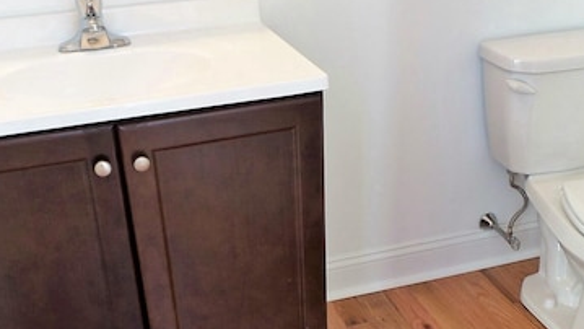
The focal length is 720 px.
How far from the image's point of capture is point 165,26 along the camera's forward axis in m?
1.70

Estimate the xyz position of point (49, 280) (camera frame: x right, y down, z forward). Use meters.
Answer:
(-0.47, 0.23, 1.38)

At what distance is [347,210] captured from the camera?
2.08 m

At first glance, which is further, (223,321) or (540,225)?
(540,225)

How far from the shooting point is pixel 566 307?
2036 millimetres

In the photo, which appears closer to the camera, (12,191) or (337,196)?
(12,191)

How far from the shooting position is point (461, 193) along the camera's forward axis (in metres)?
2.18

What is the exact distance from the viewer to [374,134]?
201 centimetres

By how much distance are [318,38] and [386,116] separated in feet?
1.02

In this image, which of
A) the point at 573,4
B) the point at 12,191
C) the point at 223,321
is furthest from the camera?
the point at 573,4

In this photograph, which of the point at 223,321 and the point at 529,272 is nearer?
the point at 223,321

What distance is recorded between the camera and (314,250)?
155cm

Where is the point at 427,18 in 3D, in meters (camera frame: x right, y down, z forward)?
(0.36, -0.38, 1.91)

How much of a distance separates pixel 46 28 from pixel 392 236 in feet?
3.75

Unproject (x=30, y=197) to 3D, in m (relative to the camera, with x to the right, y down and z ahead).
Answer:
(-0.48, 0.06, 1.30)

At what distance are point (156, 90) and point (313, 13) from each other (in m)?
0.52

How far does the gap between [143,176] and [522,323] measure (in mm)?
1256

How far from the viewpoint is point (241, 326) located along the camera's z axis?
5.14ft

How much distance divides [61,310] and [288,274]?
1.55ft

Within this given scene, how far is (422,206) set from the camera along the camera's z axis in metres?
2.16

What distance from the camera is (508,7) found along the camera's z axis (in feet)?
6.45

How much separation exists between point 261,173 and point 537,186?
920 mm

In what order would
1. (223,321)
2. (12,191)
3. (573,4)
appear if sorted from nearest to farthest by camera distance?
(12,191), (223,321), (573,4)
